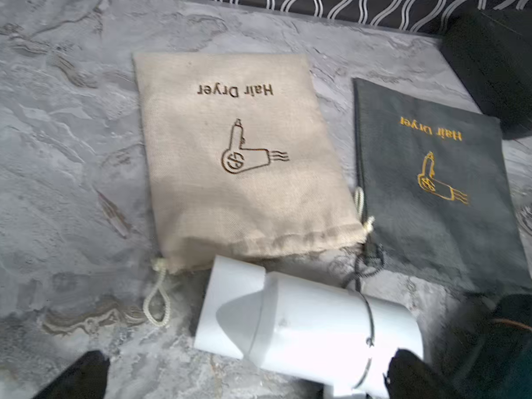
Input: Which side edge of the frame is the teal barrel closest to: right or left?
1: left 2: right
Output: 2
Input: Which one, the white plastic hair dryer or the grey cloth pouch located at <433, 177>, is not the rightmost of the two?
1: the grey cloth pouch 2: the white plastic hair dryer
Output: 2
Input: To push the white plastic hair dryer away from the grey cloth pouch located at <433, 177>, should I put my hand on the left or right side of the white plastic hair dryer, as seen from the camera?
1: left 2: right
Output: 2
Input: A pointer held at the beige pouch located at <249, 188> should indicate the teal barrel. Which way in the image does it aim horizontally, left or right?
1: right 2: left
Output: 1
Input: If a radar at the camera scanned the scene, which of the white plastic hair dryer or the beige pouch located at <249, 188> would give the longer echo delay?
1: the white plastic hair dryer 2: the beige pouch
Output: 2
